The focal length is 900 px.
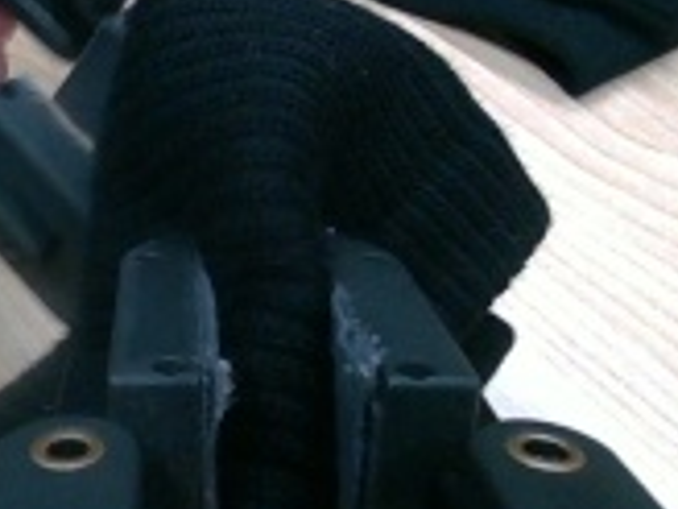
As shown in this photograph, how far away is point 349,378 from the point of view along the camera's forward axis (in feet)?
0.27

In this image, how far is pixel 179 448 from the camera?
2.92 inches

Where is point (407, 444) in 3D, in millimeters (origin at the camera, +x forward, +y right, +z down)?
(78, 5, 16)

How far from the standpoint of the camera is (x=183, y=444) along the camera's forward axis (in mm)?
74

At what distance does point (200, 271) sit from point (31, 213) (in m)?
0.05

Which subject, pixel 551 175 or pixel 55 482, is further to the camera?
pixel 551 175

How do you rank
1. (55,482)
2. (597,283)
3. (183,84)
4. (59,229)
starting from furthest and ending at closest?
1. (597,283)
2. (59,229)
3. (183,84)
4. (55,482)

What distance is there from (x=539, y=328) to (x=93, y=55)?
12.3cm

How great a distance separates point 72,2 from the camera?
0.16 metres

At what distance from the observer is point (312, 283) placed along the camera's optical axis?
92 millimetres

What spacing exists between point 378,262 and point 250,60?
0.083 ft

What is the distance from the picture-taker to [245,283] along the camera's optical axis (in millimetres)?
90

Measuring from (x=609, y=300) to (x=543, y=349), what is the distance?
23 mm

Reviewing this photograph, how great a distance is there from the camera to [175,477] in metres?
0.07

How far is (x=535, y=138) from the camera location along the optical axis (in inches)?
10.27

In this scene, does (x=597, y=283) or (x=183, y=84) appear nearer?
(x=183, y=84)

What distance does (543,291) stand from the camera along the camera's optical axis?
0.752 ft

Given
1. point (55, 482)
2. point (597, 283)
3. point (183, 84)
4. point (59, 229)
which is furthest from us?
point (597, 283)

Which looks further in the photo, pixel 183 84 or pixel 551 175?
pixel 551 175

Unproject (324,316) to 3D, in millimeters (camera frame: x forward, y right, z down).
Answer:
(92, -2, 6)

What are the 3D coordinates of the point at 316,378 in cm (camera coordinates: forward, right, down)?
(9.0, -0.3, 1.2)

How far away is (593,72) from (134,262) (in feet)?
0.67

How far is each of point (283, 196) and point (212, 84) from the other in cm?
1.4
